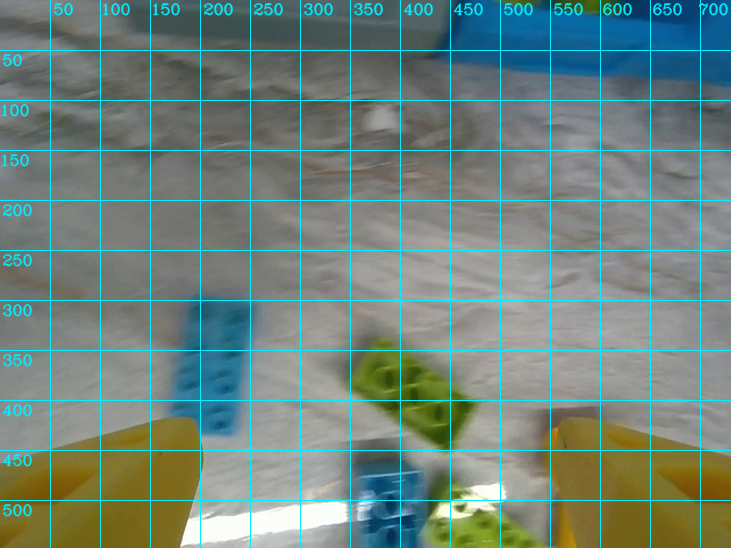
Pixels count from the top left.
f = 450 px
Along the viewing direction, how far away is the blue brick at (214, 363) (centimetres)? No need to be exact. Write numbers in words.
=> twenty-one centimetres
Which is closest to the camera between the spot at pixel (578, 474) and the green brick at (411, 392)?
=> the spot at pixel (578, 474)
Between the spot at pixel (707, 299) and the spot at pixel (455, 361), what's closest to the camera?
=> the spot at pixel (455, 361)
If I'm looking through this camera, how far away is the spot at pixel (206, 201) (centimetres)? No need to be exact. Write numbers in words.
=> twenty-three centimetres
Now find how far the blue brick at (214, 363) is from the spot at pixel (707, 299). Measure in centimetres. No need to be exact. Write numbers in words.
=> thirty-two centimetres
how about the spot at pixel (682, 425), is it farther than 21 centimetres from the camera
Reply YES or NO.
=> YES
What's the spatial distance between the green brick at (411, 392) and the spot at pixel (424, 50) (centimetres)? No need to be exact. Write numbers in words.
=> eighteen centimetres
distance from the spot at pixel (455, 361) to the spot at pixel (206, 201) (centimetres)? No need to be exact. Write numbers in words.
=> sixteen centimetres
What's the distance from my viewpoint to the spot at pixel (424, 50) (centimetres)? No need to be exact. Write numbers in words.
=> twenty-four centimetres
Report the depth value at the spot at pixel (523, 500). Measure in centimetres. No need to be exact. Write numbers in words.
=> twenty-six centimetres
